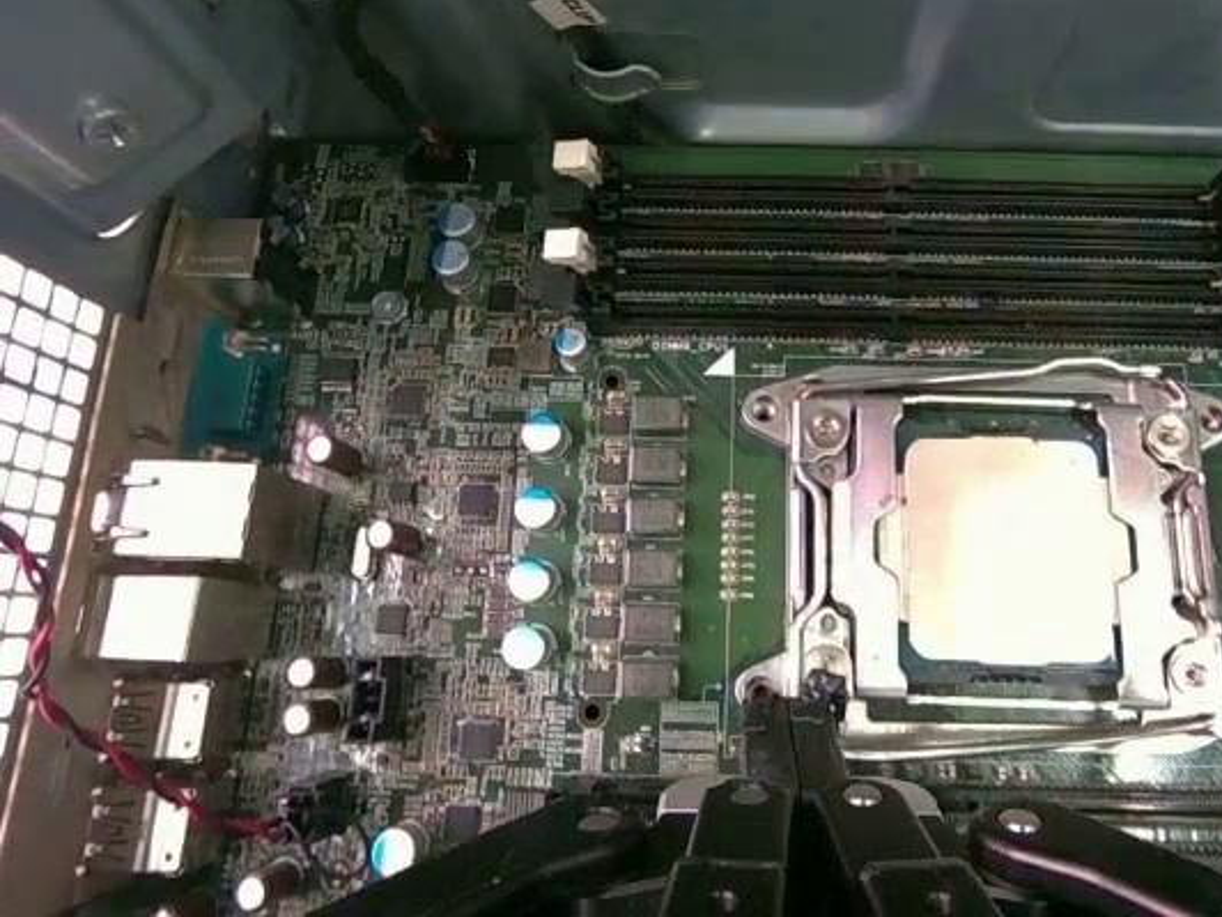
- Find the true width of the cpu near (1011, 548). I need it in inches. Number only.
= 1.8
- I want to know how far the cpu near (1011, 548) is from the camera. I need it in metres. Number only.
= 0.178
